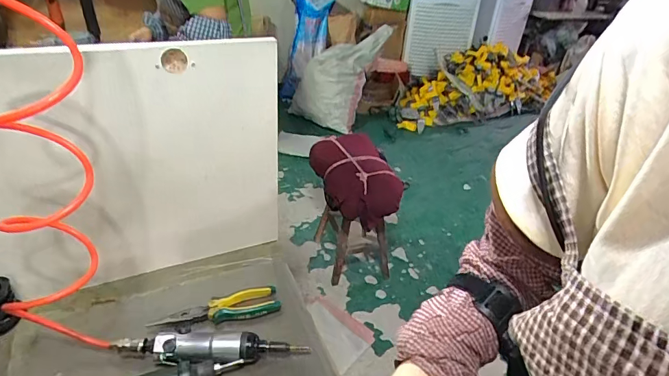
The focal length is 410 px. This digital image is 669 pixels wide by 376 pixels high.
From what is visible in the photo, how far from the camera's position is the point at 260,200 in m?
0.733

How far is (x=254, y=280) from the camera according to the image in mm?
701

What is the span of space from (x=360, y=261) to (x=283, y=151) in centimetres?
99.2

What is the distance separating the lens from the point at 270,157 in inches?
29.68

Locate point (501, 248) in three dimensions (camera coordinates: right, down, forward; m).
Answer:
(0.157, 0.057, 0.391)

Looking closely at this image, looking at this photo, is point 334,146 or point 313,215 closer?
point 334,146

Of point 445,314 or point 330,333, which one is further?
point 330,333

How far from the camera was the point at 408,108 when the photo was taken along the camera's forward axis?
9.222 feet

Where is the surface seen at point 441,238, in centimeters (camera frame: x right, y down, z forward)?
(49.0, 23.2, 190.8)

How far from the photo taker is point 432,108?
2.843 m

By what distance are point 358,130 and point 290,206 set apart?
35.88 inches

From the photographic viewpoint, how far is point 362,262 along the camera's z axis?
1789 mm

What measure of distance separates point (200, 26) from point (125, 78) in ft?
2.060

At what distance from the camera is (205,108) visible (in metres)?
0.641

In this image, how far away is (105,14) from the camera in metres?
1.528

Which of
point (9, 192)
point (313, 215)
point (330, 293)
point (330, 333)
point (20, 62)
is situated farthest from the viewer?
point (313, 215)

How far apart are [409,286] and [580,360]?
1501 millimetres

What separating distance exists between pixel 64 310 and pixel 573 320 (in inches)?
27.26

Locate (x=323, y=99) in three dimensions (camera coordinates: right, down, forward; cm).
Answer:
(-7.0, -55.2, 257.9)

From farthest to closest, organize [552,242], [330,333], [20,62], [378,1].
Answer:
[378,1] > [330,333] > [20,62] > [552,242]

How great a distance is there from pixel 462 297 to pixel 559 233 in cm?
11.7

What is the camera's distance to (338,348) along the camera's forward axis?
144.1cm

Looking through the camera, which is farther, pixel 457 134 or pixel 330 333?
pixel 457 134
